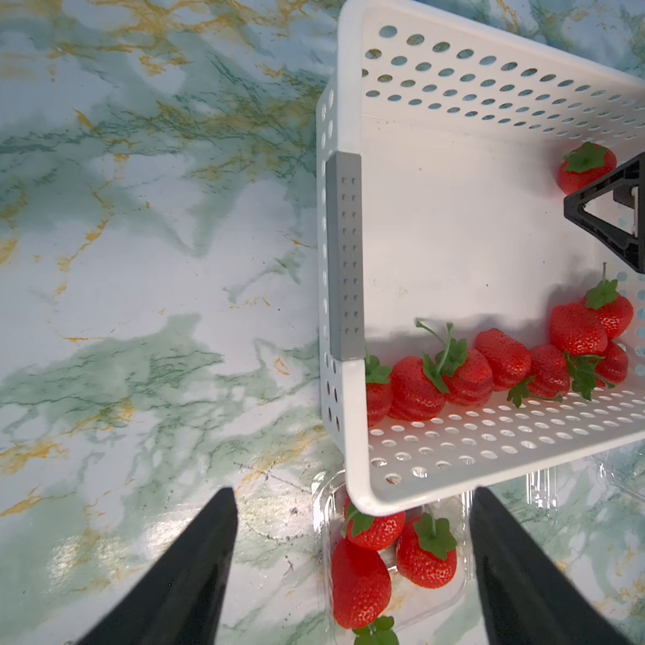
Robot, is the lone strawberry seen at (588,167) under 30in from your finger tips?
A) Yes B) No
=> A) Yes
